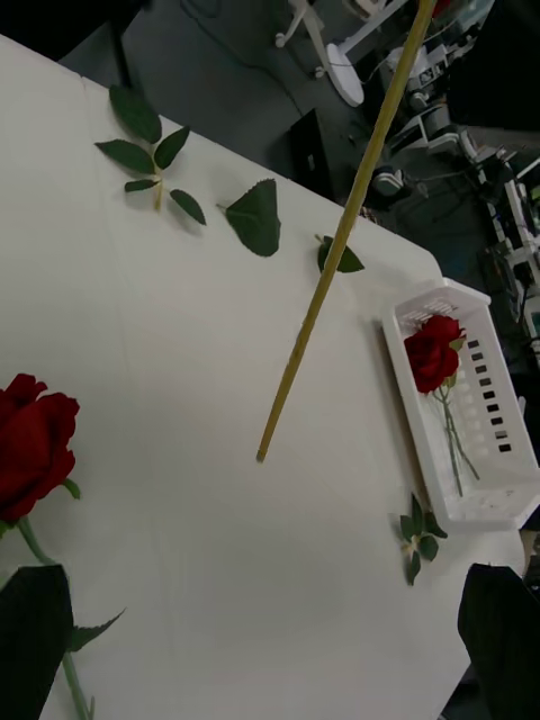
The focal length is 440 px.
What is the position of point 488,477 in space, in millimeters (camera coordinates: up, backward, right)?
(-213, -794, 401)

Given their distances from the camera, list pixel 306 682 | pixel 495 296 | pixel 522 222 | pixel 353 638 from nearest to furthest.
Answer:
pixel 306 682
pixel 353 638
pixel 522 222
pixel 495 296

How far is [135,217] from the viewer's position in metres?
0.405

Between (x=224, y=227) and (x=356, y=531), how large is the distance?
0.382 metres

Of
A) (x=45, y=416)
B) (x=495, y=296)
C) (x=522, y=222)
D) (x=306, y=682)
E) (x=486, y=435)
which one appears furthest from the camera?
(x=495, y=296)

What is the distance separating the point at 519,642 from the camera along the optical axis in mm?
80

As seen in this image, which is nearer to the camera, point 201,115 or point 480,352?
point 480,352

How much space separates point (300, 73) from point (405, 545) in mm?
3002

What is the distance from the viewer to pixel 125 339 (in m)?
0.360

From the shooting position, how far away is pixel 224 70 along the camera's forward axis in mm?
2113

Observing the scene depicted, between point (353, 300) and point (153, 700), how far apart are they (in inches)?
21.57

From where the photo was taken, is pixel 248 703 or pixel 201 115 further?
pixel 201 115

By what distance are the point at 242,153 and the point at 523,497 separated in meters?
1.845

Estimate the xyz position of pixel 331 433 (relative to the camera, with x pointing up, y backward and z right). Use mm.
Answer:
(-89, -534, 77)

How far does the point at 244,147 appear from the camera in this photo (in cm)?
205.4

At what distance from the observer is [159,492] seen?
34.2cm

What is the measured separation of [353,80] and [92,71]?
8.170 ft

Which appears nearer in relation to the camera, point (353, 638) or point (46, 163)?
point (46, 163)

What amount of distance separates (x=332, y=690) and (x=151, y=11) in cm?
232.1

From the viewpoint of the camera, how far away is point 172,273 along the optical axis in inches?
16.52

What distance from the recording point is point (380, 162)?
7.671ft

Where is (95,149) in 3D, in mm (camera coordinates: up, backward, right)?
(190, -393, -155)

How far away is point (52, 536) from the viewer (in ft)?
0.912
